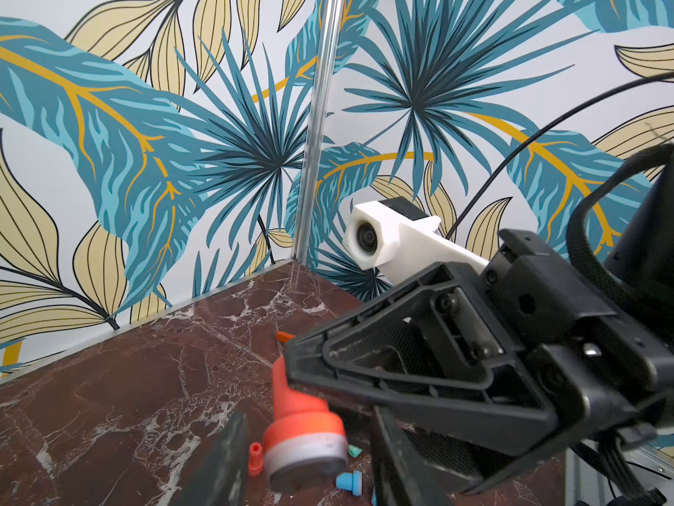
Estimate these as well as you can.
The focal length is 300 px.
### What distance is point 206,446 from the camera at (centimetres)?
Roughly 41 centimetres.

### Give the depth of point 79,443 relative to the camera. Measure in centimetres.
37 centimetres from the camera.

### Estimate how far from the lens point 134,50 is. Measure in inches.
Roughly 17 inches.

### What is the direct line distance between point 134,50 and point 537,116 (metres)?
Around 0.69 metres.

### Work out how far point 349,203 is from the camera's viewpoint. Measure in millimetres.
Point 349,203 sits about 835 millimetres away.

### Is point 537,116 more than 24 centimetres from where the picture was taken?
yes

